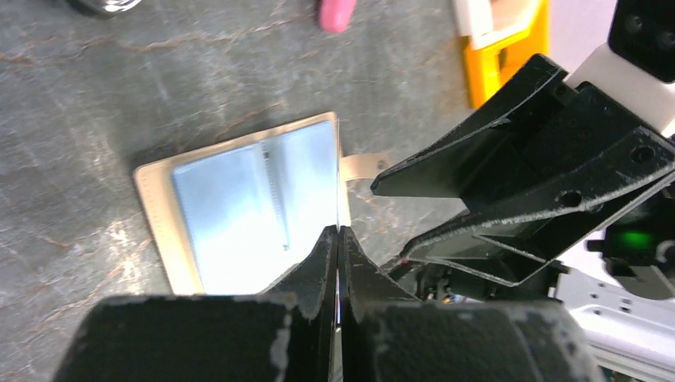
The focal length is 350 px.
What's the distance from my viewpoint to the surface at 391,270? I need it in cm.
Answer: Looks like 39.5 centimetres.
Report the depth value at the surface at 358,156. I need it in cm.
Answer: Close to 30.6 centimetres.
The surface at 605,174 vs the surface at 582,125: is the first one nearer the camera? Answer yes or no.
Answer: yes
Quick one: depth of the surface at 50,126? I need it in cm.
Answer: 14.4 centimetres or so.
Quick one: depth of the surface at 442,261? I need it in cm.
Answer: Maybe 18.1 centimetres.
